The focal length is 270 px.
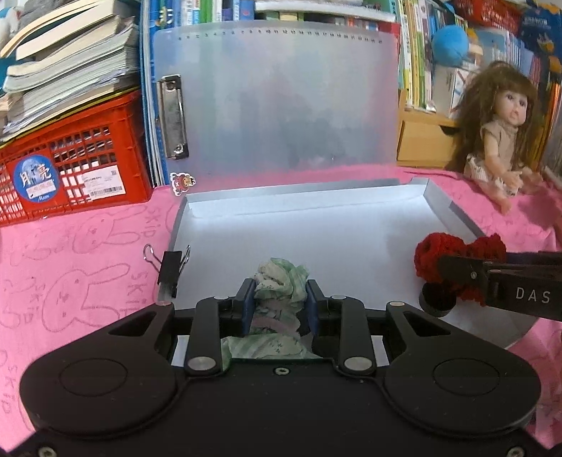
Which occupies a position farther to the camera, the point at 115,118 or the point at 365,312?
the point at 115,118

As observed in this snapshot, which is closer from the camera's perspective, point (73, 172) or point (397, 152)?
point (73, 172)

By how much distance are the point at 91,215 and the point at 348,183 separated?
0.340 meters

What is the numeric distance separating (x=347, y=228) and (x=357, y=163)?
0.142 m

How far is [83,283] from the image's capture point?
21.1 centimetres

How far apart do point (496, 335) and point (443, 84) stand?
416 millimetres

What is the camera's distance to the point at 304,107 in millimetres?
318

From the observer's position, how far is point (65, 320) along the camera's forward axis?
0.572ft

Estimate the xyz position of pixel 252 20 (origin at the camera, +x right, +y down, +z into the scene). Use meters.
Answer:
(-0.034, -0.241, 0.240)

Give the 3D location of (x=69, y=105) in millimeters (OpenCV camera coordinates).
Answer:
(-243, -139, 209)

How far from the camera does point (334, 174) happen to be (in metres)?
0.358

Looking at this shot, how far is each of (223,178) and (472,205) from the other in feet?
1.172

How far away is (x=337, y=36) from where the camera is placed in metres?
0.270

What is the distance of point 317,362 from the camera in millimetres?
63

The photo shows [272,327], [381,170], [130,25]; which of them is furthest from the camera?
[381,170]

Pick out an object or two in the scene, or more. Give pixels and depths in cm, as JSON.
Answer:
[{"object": "crumpled green-and-white cloth", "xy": [280, 278], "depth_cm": 14.2}]

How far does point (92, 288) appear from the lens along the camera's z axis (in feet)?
0.681

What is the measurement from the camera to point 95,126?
249mm
